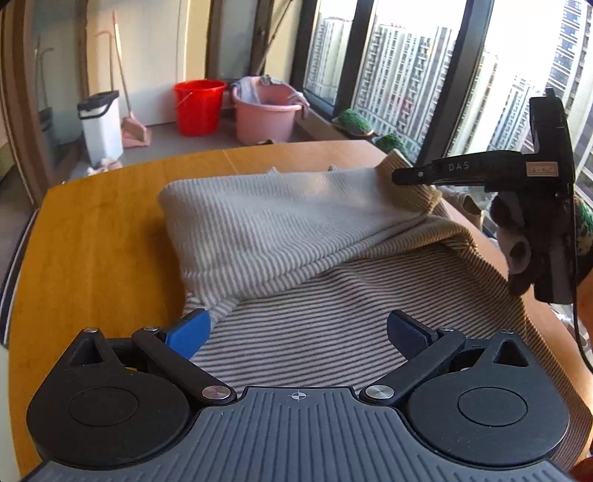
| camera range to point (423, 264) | 230 millimetres |
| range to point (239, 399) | 59 millimetres |
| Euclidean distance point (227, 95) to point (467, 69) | 1414 millimetres |
